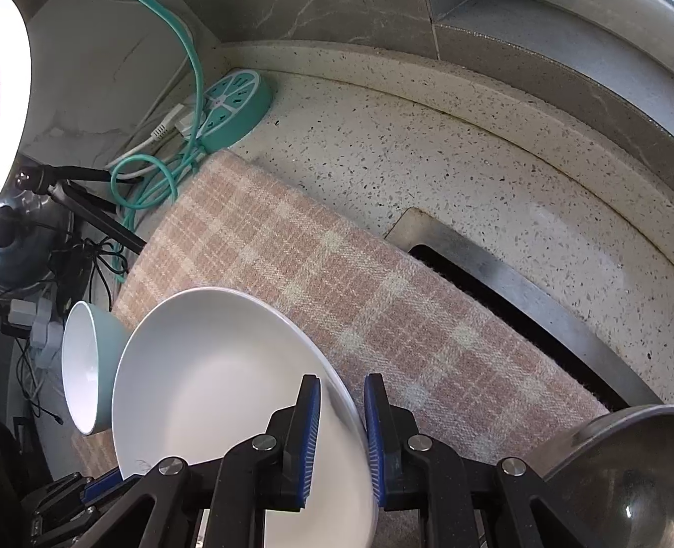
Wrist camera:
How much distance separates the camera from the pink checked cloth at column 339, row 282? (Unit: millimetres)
180 mm.
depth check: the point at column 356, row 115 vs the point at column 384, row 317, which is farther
The point at column 356, row 115.
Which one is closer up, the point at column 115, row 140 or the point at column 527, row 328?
The point at column 527, row 328.
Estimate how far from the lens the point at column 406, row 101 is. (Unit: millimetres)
246 mm.
